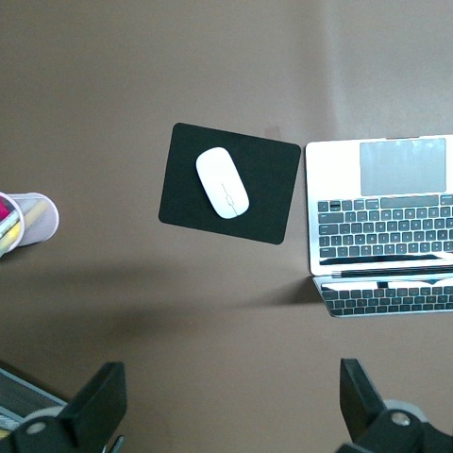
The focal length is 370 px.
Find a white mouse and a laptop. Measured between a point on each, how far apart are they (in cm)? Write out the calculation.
White mouse: pixel (218, 174), depth ~ 56.4 cm
Laptop: pixel (404, 209), depth ~ 57.8 cm
Offset across the image ~ 29.8 cm
Depth offset = 57.8 - 56.4 = 1.4 cm
Total distance = sqrt(offset across the image**2 + depth offset**2) = sqrt(29.8**2 + 1.4**2) = 29.8 cm
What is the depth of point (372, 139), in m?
0.571
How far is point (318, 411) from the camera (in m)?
0.621
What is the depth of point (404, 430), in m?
0.098
